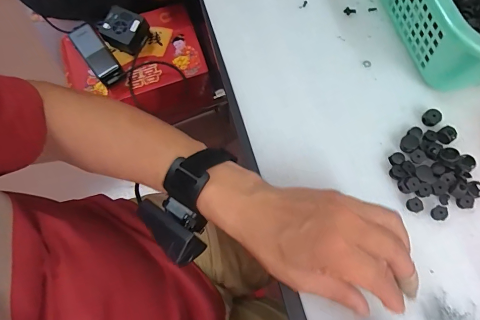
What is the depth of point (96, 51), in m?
0.669
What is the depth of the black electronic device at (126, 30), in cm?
70.3
